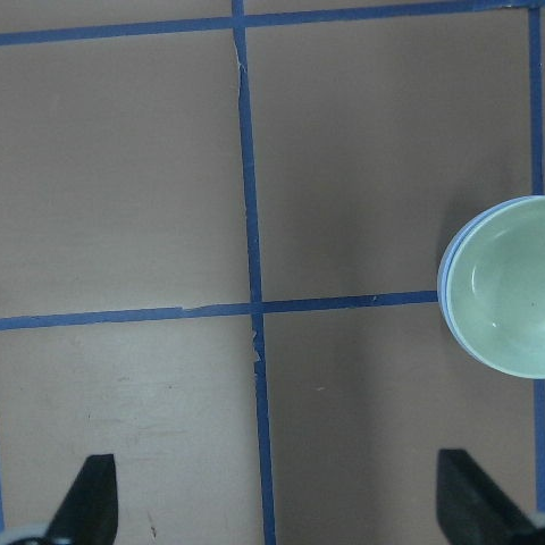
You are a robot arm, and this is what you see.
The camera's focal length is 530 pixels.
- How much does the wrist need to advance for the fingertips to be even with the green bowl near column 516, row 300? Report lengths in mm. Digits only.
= 284
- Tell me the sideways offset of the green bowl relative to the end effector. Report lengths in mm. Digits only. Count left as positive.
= -222
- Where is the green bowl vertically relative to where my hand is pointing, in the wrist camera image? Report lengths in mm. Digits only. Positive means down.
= -4
